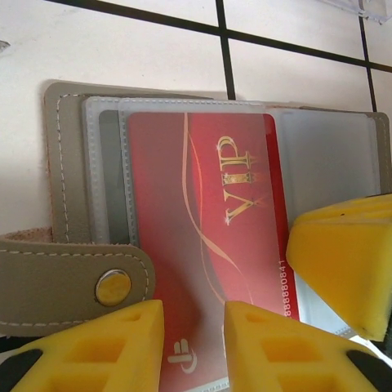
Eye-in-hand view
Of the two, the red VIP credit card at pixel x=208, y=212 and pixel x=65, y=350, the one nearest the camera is pixel x=65, y=350.
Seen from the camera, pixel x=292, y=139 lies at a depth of 5.0 inches.
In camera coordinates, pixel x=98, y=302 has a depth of 3.1 inches.
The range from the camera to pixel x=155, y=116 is 4.0 inches.
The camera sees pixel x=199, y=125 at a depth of 4.1 inches.
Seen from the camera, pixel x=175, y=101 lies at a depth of 4.1 inches.
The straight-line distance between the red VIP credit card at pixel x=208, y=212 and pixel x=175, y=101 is 1.5 inches.
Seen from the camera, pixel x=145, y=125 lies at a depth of 3.9 inches.
